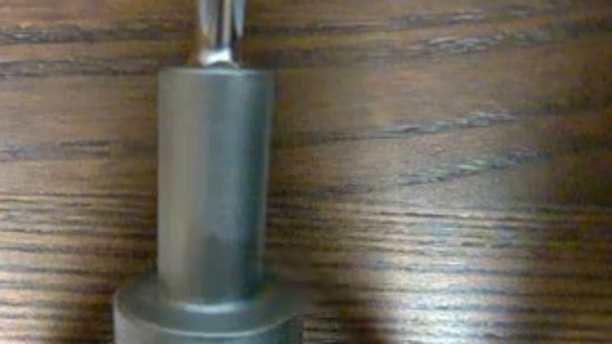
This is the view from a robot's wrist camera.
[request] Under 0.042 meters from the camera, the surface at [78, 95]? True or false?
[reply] False
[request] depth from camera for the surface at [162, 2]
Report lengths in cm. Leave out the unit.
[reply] 7.1
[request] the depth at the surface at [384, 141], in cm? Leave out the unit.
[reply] 8.0
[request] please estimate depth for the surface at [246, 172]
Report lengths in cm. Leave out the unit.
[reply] 6.3
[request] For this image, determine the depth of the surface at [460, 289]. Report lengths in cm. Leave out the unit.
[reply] 8.8
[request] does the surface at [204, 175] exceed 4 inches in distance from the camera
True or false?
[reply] False
